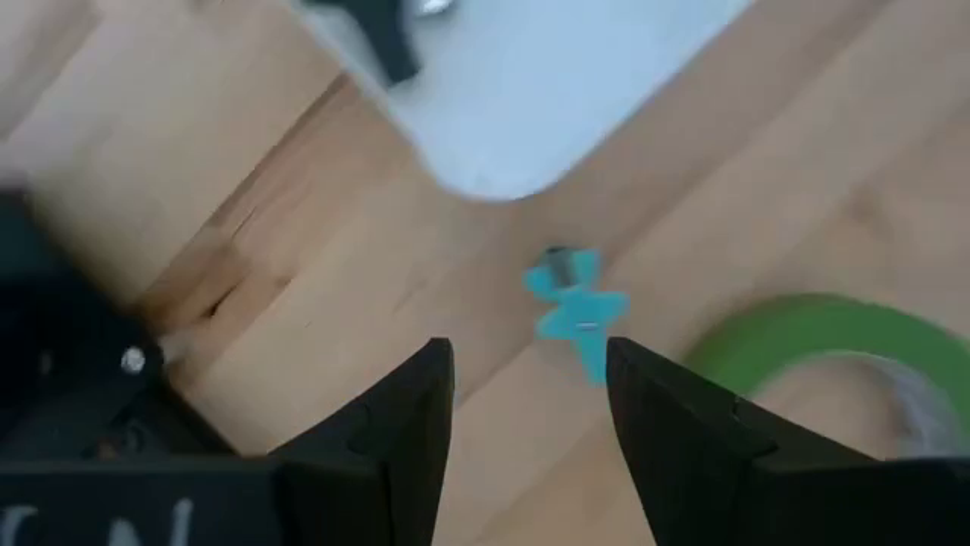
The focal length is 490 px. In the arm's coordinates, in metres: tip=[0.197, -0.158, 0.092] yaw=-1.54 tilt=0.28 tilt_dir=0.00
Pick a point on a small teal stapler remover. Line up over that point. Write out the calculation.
Small teal stapler remover: pixel (573, 304)
Spot straight below the gripper: (511, 305)
Gap right in the image ~ 0.026 m
Gap up in the image ~ 0.001 m
Image right, in the arm's axes = (cos(yaw), sin(yaw)) = (cos(-1.54), sin(-1.54)) = (0.031, -1.000)
Image up, in the arm's axes = (-sin(yaw), cos(yaw)) = (1.000, 0.031)
Move = gap right * image right + gap up * image up = 0.026 * (0.031, -1.000) + 0.001 * (1.000, 0.031) = (0.002, -0.026) m
New position = tip + move = (0.197, -0.158) + (0.002, -0.026) = (0.199, -0.184) m
Distance to move = sqrt(0.002**2 + (-0.026)**2) = 0.026 m
Lined up to begin with (within 0.02 m)? 0.026 >= 0.02, so no
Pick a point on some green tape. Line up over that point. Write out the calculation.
Green tape: pixel (826, 349)
Spot straight below the gripper: (511, 305)
Gap right in the image ~ 0.121 m
Gap up in the image ~ -0.015 m
Image right, in the arm's axes = (cos(yaw), sin(yaw)) = (cos(-1.54), sin(-1.54)) = (0.031, -1.000)
Image up, in the arm's axes = (-sin(yaw), cos(yaw)) = (1.000, 0.031)
Move = gap right * image right + gap up * image up = 0.121 * (0.031, -1.000) + (-0.015) * (1.000, 0.031) = (-0.011, -0.121) m
New position = tip + move = (0.197, -0.158) + (-0.011, -0.121) = (0.186, -0.279) m
Distance to move = sqrt((-0.011)**2 + (-0.121)**2) = 0.121 m
Lined up to begin with (within 0.02 m)? 0.121 >= 0.02, so no
